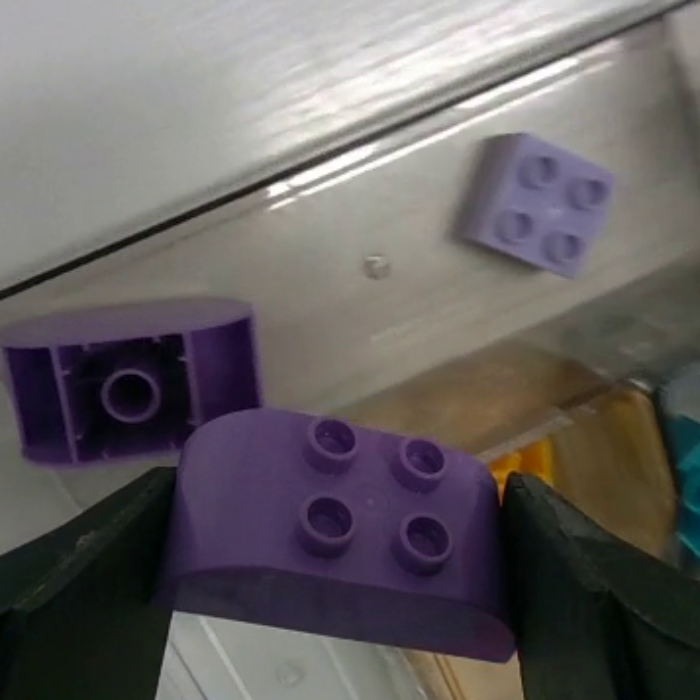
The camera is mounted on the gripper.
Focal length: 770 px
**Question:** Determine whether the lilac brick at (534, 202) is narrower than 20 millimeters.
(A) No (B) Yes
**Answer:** A

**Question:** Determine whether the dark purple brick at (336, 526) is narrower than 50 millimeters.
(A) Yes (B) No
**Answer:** A

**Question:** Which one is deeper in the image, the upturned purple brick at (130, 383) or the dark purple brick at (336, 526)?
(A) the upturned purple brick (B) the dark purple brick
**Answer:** A

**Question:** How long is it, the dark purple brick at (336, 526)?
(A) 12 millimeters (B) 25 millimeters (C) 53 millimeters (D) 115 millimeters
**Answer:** C

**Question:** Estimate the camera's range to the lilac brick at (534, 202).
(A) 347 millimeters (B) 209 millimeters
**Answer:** B

